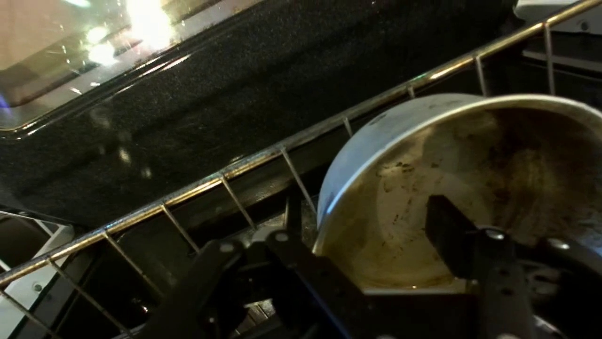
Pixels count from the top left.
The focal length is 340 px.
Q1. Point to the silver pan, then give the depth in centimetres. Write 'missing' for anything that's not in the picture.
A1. [400, 188], 21.1 centimeters

